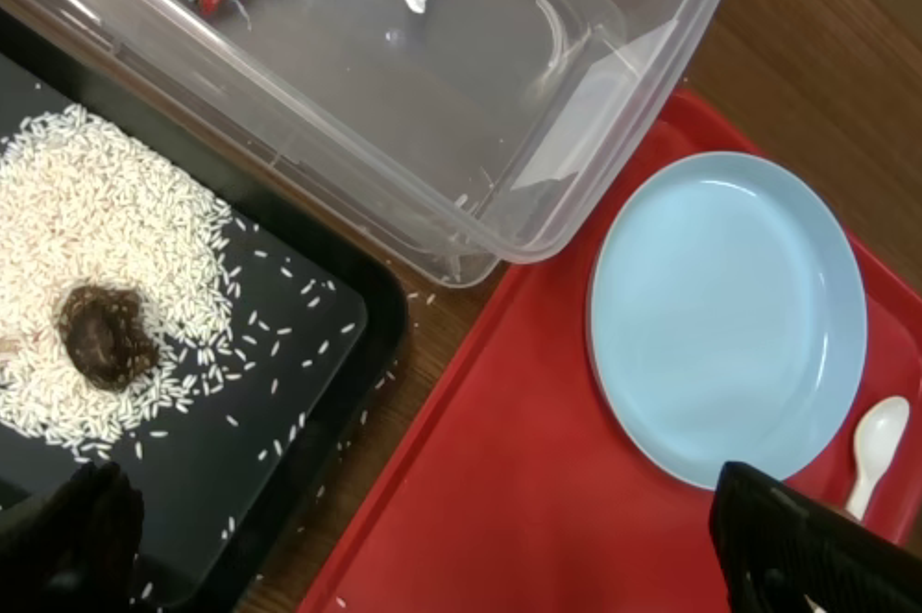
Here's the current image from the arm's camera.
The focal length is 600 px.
Along the tool axis, the white spoon @ 882,425 sits beyond the tool tip by 219 millimetres.
Along the tool axis, the red tray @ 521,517 sits beyond the tool tip by 152 millimetres.
Relative to my fingers, the red tray is on my right.
On the wrist cam picture, the red tray is away from where the fingers aim, vertically, by 171 millimetres down.
Relative to the jaws, the side-to-side position of the white spoon @ 882,425 is 280 millimetres to the right.
